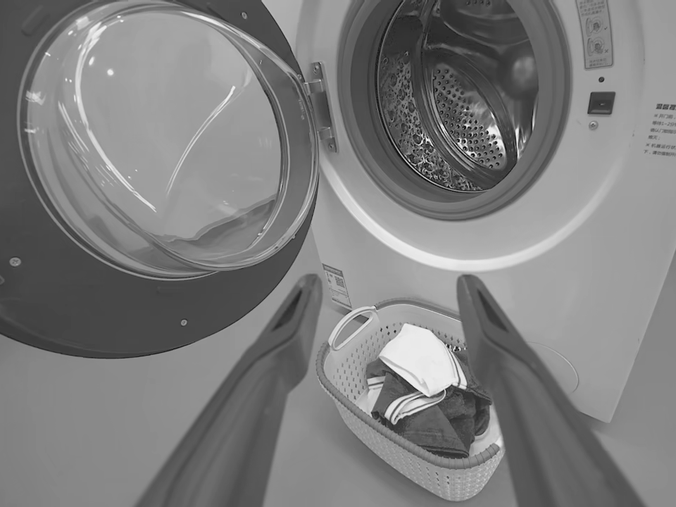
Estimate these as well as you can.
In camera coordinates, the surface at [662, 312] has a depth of 64.6 centimetres.
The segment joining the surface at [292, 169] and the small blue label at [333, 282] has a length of 35.7 centimetres.
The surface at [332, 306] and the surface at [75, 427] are 58.5 centimetres apart.
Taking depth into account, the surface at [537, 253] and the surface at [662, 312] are 49.9 centimetres apart.
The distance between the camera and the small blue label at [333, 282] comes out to 78.4 centimetres.
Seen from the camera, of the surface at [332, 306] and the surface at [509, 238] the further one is the surface at [332, 306].
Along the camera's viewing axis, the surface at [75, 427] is 71.2 centimetres out.
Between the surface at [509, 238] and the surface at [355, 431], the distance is 37.7 centimetres.
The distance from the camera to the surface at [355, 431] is 52.4 centimetres.
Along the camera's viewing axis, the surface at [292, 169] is 47.8 centimetres out.
